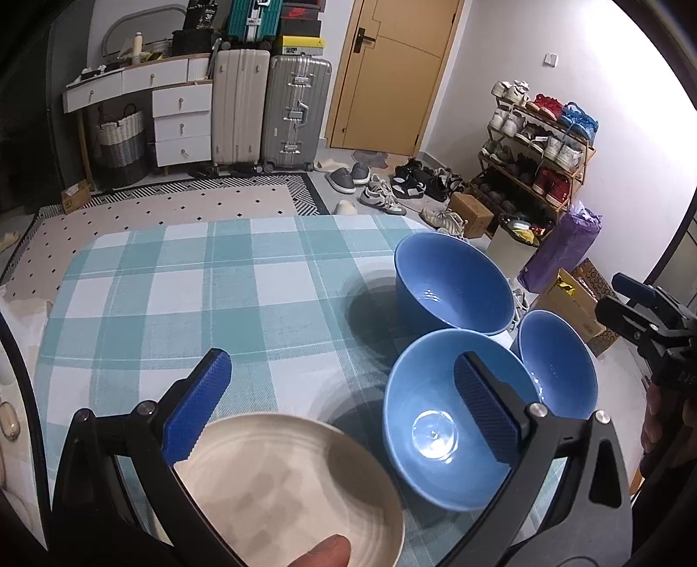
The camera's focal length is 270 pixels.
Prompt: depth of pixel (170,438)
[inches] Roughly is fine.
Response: Approx. 2 in.

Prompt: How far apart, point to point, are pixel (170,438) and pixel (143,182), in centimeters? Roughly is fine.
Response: Approx. 218 cm.

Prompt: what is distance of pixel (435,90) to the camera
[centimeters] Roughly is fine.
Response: Approx. 227 cm.

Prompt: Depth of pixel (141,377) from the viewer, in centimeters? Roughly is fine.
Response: Approx. 24 cm.

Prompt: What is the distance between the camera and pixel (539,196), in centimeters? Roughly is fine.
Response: Approx. 141 cm.

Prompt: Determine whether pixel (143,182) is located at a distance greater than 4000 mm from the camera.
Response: No.

